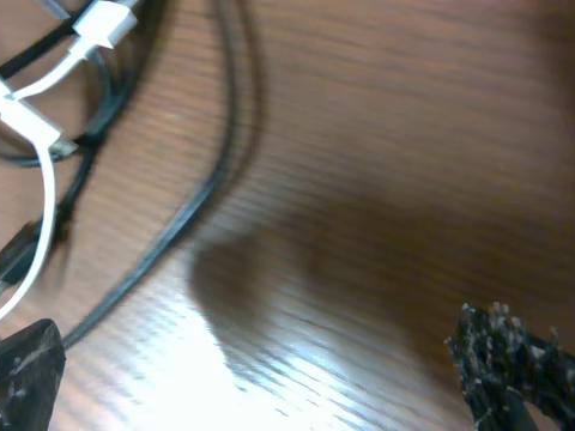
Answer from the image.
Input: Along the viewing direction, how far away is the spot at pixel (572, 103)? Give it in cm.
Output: It's about 10.6 centimetres away.
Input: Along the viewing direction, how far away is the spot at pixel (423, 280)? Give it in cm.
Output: It's about 11.3 centimetres away.
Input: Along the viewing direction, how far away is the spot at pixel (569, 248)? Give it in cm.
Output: It's about 10.5 centimetres away.
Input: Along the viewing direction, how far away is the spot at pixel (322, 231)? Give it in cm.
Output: It's about 12.0 centimetres away.
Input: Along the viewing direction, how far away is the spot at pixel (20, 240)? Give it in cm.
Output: It's about 14.6 centimetres away.
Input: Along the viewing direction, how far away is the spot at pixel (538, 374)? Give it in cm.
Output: It's about 7.2 centimetres away.
